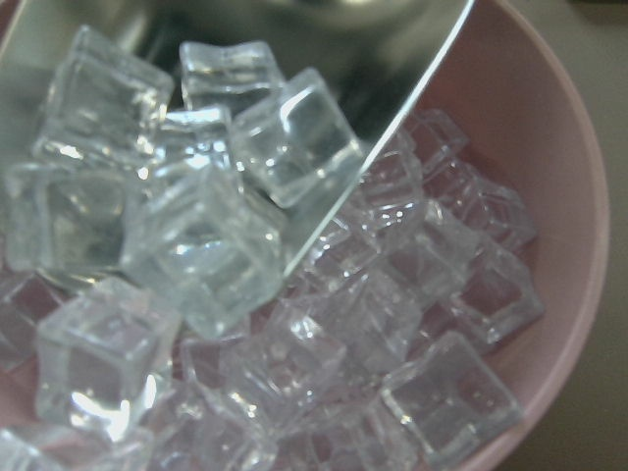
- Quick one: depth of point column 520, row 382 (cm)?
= 11
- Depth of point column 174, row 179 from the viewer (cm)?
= 13
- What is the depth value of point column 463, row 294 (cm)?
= 13
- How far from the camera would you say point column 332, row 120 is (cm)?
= 14
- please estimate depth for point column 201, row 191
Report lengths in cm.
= 12
